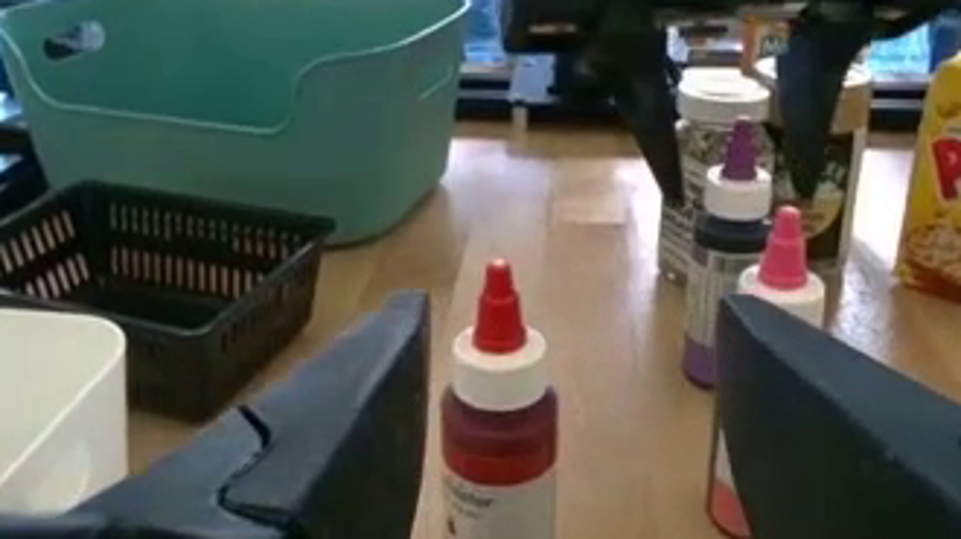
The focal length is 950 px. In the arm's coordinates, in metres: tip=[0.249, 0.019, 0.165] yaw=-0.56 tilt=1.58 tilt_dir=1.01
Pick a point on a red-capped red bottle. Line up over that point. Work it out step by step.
Red-capped red bottle: pixel (496, 453)
Going straight down, the gripper lands: below the picture
Error right in the picture ~ -0.004 m
Error up in the picture ~ 0.129 m
Picture right, in the arm's axes = (cos(yaw), sin(yaw)) = (cos(-0.56), sin(-0.56)) = (0.847, -0.531)
Picture up, in the arm's axes = (-sin(yaw), cos(yaw)) = (0.531, 0.847)
Move = error right * picture right + error up * picture up = -0.004 * (0.847, -0.531) + 0.129 * (0.531, 0.847) = (0.065, 0.111) m
New position = tip + move = (0.249, 0.019) + (0.065, 0.111) = (0.314, 0.130) m
Length of the move = sqrt(0.065**2 + 0.111**2) = 0.129 m
Lined up to begin with (within 0.02 m)? 0.129 >= 0.02, so no
